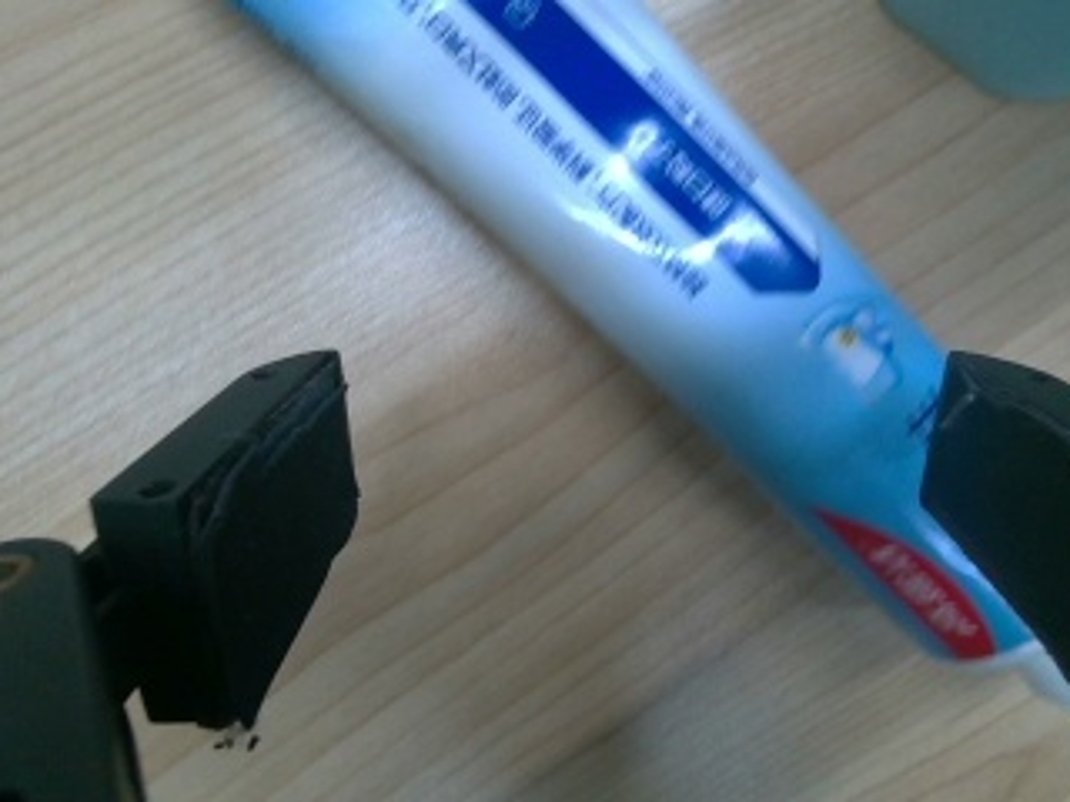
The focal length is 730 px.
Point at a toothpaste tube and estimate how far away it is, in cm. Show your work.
Pixel: (550, 105)
Opposite edges: (640, 367), (802, 193)
Size in the image = √((802 − 640)² + (367 − 193)²) = 238 px
True size ≈ 3.7 cm
Distance from the camera = focal length × true size / size in the image = 730 × 3.7 / 238 = 11.3 cm
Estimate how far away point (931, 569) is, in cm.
11.3
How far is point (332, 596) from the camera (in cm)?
13.5
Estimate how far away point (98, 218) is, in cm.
12.6
